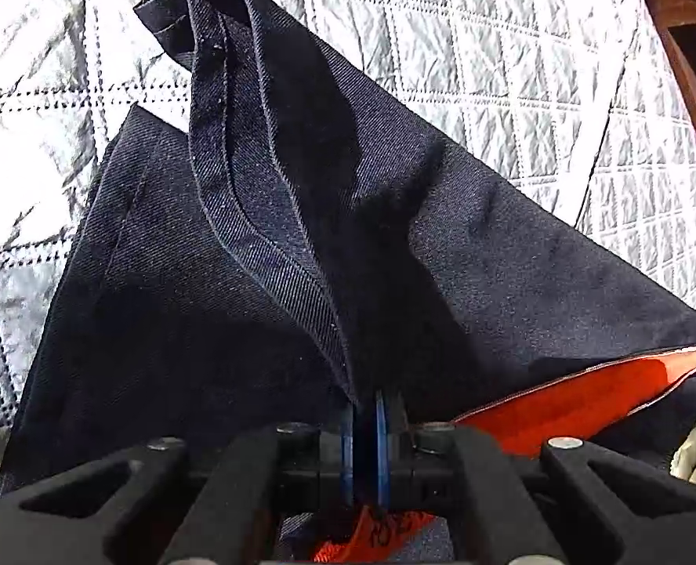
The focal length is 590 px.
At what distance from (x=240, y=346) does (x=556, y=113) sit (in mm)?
281

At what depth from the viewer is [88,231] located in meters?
0.180

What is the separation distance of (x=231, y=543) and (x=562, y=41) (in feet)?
1.359

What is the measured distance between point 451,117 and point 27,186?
21.4 cm

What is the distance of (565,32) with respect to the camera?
0.383 meters

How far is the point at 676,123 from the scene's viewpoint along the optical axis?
21.35 inches

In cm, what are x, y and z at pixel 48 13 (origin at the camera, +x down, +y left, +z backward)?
(-8.9, 10.1, -16.3)

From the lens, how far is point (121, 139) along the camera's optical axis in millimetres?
185

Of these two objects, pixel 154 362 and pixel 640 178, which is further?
pixel 640 178

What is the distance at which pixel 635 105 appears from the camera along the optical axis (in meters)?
0.472

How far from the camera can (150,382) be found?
0.195 m

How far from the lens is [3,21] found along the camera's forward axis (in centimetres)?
15.3

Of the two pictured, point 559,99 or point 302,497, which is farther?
point 559,99

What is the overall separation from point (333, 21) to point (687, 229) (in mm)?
521

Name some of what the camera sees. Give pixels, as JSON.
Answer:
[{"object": "dark blue trousers", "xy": [366, 235]}]

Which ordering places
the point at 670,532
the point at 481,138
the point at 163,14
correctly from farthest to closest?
the point at 481,138
the point at 163,14
the point at 670,532

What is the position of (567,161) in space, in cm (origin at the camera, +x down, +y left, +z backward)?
(-8.5, -15.3, -38.3)

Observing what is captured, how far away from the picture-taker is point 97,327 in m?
0.183
